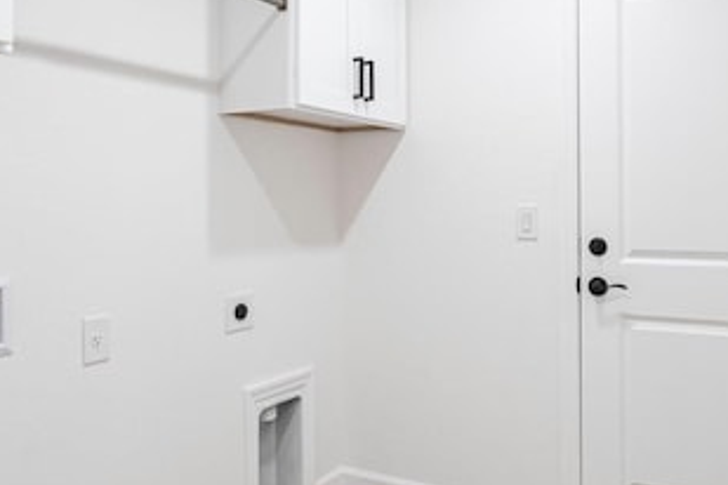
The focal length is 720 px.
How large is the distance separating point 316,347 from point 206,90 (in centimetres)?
106

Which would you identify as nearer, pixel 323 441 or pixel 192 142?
pixel 192 142

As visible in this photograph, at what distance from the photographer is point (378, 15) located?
2.60 metres

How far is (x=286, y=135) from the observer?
8.61 feet

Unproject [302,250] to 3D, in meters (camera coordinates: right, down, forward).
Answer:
(-0.22, 0.03, 2.72)

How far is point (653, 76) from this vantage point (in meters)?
2.30

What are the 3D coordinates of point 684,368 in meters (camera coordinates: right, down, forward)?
(1.06, 0.42, 2.26)

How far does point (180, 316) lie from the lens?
2221mm

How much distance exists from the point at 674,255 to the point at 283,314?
54.0 inches

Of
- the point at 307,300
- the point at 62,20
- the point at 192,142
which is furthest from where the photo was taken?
the point at 307,300

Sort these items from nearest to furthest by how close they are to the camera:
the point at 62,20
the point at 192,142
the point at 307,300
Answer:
the point at 62,20 → the point at 192,142 → the point at 307,300

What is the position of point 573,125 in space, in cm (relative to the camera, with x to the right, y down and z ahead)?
(73, -40, 243)

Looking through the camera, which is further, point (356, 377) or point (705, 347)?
point (356, 377)

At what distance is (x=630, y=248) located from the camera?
2350 mm

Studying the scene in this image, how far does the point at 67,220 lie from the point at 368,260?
126 cm

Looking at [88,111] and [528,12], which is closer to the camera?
[88,111]

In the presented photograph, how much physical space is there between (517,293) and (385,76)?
3.04 feet

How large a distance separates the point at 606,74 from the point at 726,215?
0.62 m

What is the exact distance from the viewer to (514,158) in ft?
8.36

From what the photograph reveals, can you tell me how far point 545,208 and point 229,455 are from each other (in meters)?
1.36

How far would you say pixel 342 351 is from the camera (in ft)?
9.68

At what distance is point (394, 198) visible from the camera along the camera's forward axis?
111 inches

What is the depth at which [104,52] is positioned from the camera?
2003 mm
